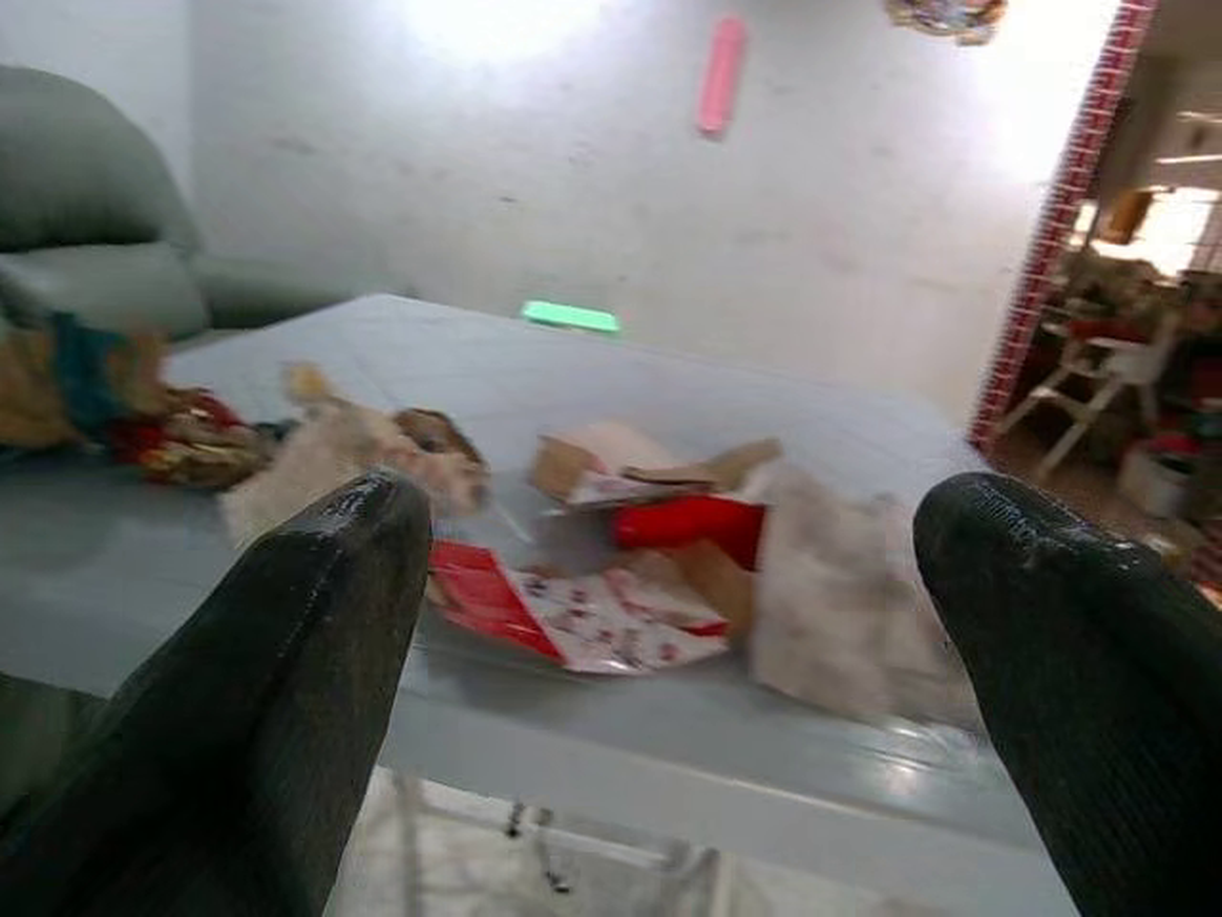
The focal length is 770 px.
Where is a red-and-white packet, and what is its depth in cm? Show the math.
Position in the image: (613, 621)
Edge pixels: (445, 596), (727, 639)
Size in pixels = sqrt((727 - 445)^2 + (639 - 596)^2) = 285 px
Physical size: about 14.5 cm
Distance = focal length * physical size / size in pixels = 770 * 14.5 / 285 = 39.2 cm
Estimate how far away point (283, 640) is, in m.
0.06
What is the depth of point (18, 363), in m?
0.40
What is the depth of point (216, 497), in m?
0.46
